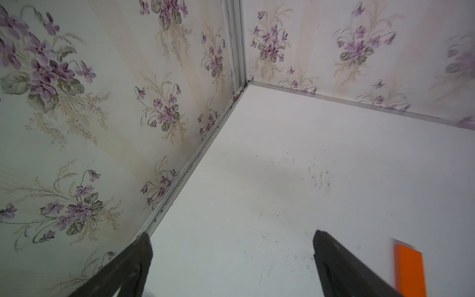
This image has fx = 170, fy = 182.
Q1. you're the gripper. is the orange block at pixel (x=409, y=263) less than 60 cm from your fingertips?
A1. yes

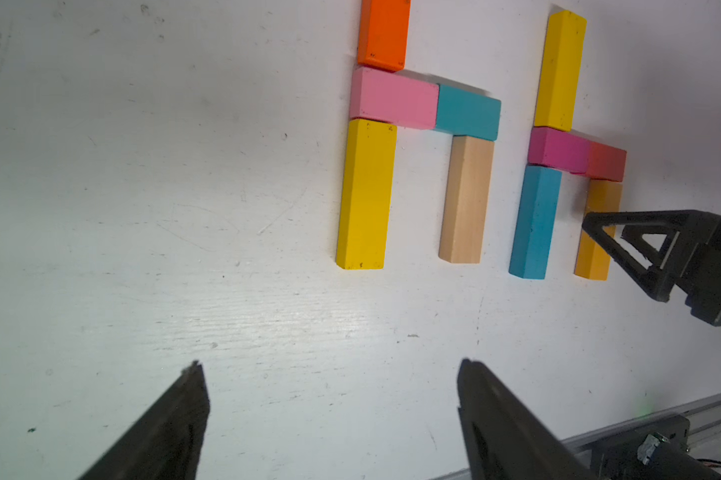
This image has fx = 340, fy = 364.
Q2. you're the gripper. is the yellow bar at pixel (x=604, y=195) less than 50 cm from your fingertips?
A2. yes

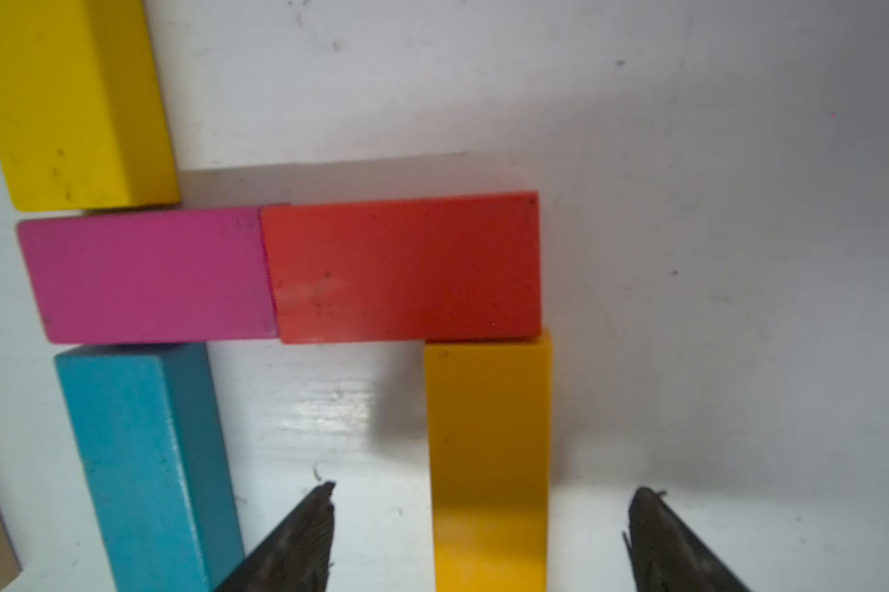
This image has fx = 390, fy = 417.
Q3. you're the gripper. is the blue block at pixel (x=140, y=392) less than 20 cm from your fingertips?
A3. yes

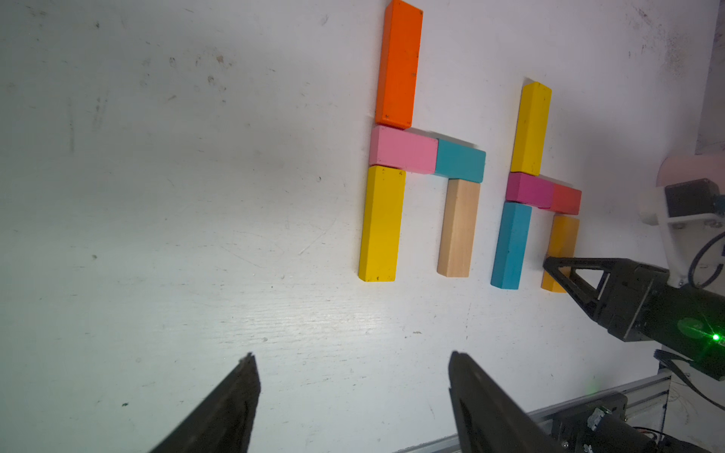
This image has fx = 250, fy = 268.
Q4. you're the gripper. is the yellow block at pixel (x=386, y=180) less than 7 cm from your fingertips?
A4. no

